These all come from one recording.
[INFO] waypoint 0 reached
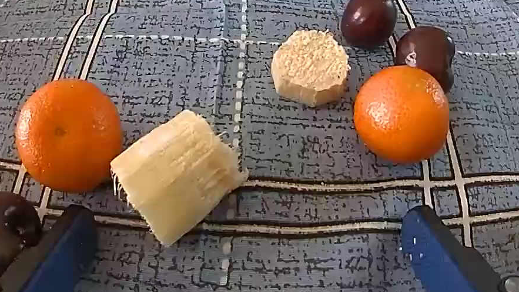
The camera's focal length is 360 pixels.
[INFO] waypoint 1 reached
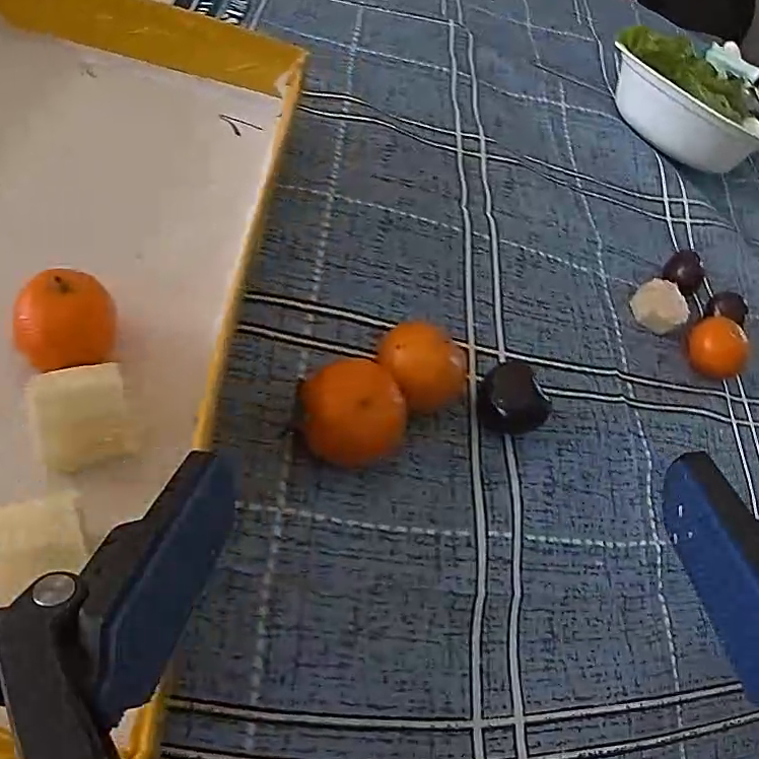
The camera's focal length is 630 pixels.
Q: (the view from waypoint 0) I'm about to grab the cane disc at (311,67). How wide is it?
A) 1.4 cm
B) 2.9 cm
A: B
